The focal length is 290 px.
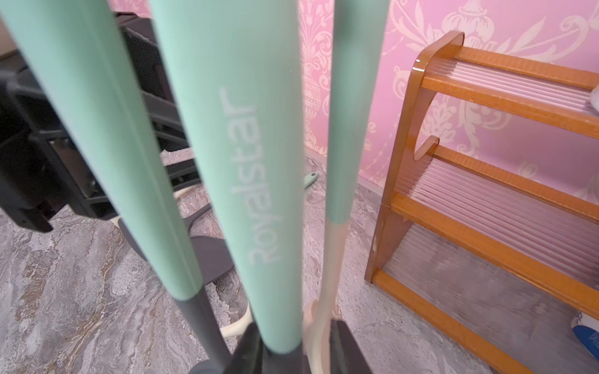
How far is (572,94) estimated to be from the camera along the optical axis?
0.780 ft

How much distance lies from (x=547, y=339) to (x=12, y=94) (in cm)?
54.3

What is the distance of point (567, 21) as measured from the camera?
316 millimetres

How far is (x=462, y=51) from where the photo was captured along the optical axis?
292 mm

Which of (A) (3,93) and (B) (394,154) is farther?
(B) (394,154)

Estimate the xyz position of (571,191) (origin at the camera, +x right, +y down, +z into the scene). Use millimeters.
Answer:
(354, 4, 390)

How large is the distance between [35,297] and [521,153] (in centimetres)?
70.6

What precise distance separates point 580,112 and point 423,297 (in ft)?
0.949

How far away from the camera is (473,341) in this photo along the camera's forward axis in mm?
362

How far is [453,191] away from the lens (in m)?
0.354

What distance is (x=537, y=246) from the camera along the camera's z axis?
300mm

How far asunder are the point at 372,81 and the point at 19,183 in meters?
0.144

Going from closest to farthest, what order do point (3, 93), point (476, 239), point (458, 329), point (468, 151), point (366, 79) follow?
point (366, 79)
point (3, 93)
point (476, 239)
point (458, 329)
point (468, 151)

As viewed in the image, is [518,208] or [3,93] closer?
[3,93]

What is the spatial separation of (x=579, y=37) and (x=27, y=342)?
73.2 cm

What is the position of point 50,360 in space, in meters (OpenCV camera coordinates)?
(-0.302, 0.195, 0.358)

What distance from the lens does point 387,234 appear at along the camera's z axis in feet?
1.257

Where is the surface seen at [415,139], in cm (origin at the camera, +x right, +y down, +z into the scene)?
(11.7, -4.6, 29.9)

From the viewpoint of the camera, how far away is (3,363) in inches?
13.97

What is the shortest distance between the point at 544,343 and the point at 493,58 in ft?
1.102

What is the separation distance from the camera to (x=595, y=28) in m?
0.305

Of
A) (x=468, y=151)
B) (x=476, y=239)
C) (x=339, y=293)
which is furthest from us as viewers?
(x=468, y=151)

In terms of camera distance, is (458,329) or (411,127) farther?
(458,329)
